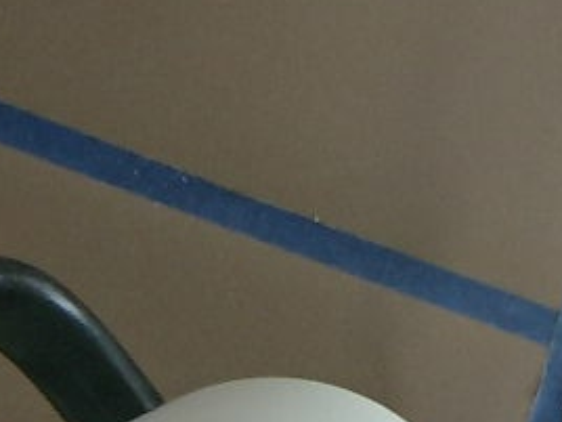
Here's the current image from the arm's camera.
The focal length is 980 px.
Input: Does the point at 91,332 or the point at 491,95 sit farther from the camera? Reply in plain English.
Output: The point at 491,95 is farther.
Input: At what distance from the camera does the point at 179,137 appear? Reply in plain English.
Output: About 25.1 centimetres from the camera.
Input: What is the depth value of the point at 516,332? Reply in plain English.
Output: Somewhere near 24.1 centimetres.
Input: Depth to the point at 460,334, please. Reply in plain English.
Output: I'd estimate 24.2 centimetres.
